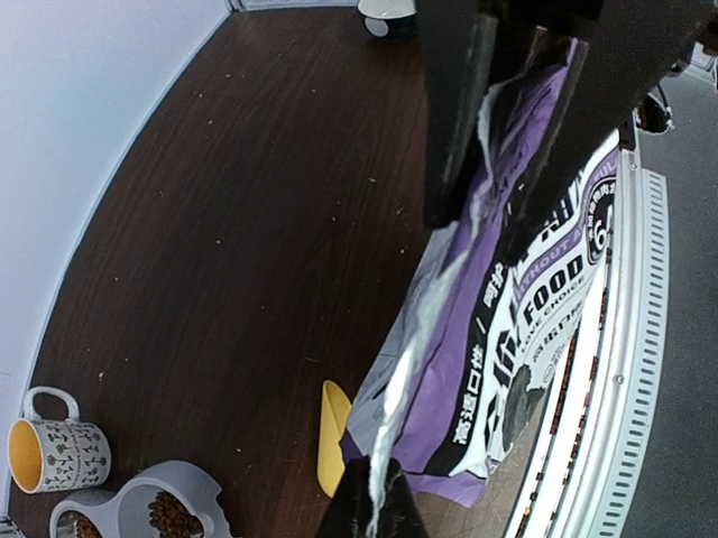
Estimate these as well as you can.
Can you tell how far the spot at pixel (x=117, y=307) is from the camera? 44.5 centimetres
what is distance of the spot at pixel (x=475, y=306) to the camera 11.7 centimetres
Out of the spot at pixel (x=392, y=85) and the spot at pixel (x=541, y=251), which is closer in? the spot at pixel (x=541, y=251)
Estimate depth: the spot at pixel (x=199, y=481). 33.7 centimetres
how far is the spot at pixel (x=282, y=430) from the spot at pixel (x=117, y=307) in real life 29.7 centimetres
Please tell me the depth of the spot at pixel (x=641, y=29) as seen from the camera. 4.4 centimetres
